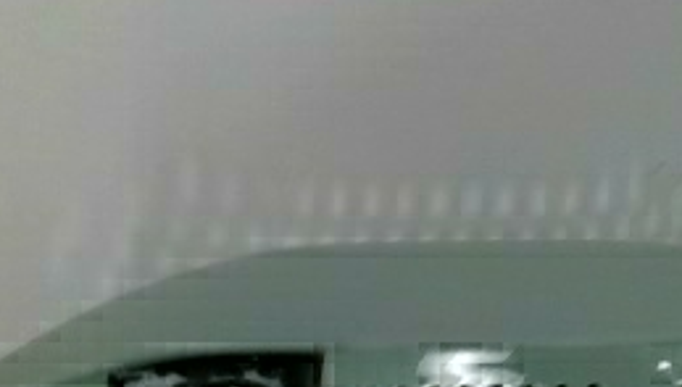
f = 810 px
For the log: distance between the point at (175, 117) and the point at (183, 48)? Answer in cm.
1.6 cm
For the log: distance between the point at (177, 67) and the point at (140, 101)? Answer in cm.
1.2 cm
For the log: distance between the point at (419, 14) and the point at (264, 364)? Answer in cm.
10.3 cm
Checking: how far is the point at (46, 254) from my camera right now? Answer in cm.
19.6 cm
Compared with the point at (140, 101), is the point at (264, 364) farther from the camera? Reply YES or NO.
NO
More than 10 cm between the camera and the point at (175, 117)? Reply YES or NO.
YES
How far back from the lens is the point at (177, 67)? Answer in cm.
18.9 cm
